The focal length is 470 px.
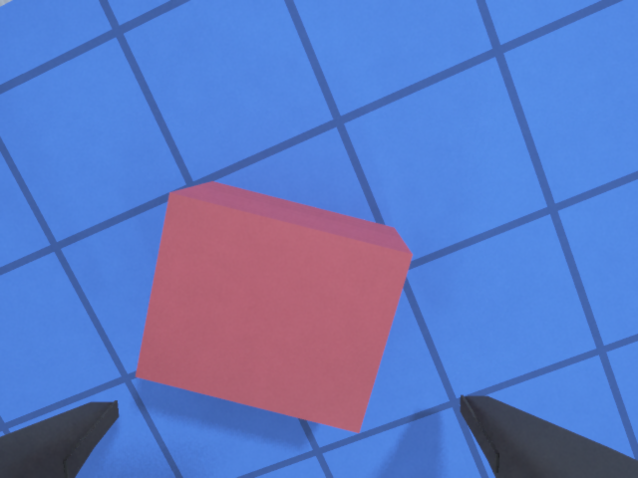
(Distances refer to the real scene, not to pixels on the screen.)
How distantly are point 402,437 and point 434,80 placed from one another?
0.366ft

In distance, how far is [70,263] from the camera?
14.6 cm

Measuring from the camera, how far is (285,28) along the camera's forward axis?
13.1 centimetres

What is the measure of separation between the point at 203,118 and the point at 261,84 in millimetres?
19

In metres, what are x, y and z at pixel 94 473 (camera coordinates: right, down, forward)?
(-0.077, 0.080, 0.161)

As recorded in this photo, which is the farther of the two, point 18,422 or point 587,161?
point 18,422

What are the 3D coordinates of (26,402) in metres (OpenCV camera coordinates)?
(-0.098, 0.055, 0.157)

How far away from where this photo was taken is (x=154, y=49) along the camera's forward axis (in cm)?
13.3

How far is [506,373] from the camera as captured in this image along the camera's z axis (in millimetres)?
147

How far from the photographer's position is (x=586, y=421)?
0.489 ft

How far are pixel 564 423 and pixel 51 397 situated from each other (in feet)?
0.550

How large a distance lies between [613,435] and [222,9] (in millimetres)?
176

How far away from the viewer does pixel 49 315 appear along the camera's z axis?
0.493ft

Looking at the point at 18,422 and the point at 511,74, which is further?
the point at 18,422

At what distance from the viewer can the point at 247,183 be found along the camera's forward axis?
0.457 ft

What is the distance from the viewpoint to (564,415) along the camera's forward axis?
14.9 cm

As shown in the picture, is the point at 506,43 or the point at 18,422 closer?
the point at 506,43
